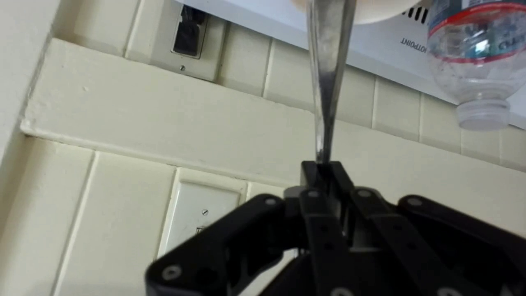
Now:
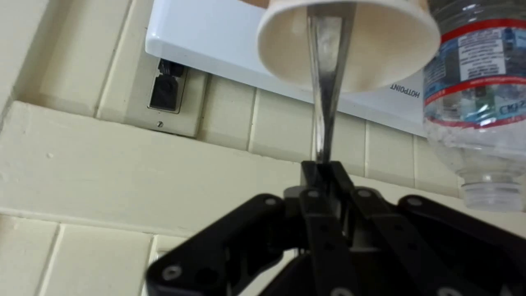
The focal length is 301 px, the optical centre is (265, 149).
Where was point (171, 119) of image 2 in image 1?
[192, 64]
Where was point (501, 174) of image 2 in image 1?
[492, 92]
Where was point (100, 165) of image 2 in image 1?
[129, 100]
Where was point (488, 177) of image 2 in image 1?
[480, 94]
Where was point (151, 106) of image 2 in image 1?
[174, 50]
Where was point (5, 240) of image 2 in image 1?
[49, 162]
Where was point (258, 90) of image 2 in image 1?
[273, 42]
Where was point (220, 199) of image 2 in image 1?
[237, 138]
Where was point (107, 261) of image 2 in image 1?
[136, 186]
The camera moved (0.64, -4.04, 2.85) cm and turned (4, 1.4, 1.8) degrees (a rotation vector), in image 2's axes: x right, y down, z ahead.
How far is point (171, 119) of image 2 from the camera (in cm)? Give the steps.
Match in image 1: (192, 64)
Lens distortion: small
Corrected for the turn = (192, 64) rotated by (-4, -1.4, -1.8) degrees = (183, 88)
Shift in y = 88 − 119 = -31 px
Pixels from centre = 88 − 149 = -61 px
Depth = (focal length × move down − pixels from centre × move ahead) ÷ shift = (301 × (-4.04) − (-61) × 2.85) ÷ (-31) = (-1216.04 − (-173.85)) ÷ (-31) = -1042.19 ÷ (-31) = 33.6 cm
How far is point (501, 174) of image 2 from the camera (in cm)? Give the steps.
Match in image 1: (492, 92)
Lens distortion: small
Corrected for the turn = (492, 92) rotated by (-4, -1.4, -1.8) degrees = (477, 108)
Shift in y = 108 − 174 = -66 px
Pixels from centre = 108 − 149 = -41 px
Depth = (focal length × move down − pixels from centre × move ahead) ÷ shift = (301 × (-4.04) − (-41) × 2.85) ÷ (-66) = (-1216.04 − (-116.85)) ÷ (-66) = -1099.19 ÷ (-66) = 16.7 cm
